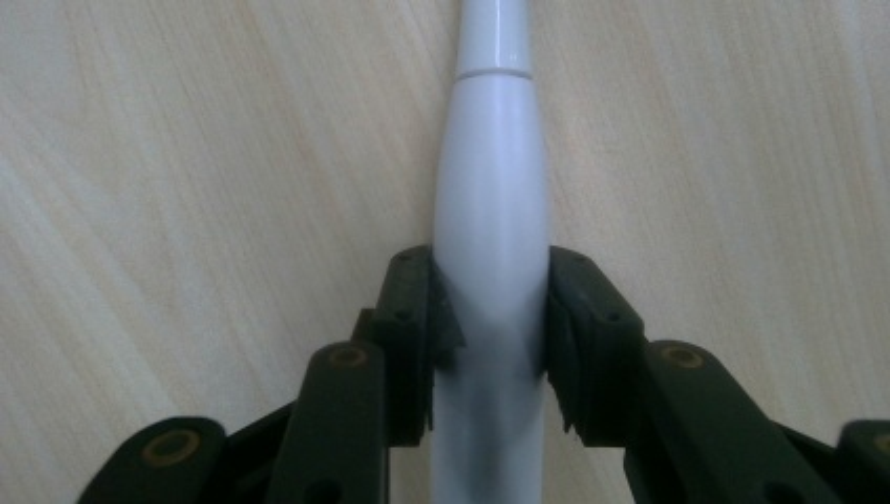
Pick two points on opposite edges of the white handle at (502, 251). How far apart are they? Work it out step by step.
Real span ~ 2.2 cm
Opposite edges: (433, 251), (548, 252)
Span in the image = sqrt((548 - 433)**2 + (252 - 251)**2) = 115 px
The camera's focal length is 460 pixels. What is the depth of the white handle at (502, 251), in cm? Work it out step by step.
Depth = focal length * real span / span in the image = 460 * 2.2 / 115 = 8.8 cm
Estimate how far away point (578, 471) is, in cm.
12.6
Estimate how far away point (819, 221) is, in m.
0.119
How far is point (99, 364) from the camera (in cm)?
11.6
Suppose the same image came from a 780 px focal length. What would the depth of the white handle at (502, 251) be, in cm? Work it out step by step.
Depth = focal length * real span / span in the image = 780 * 2.2 / 115 = 14.9 cm
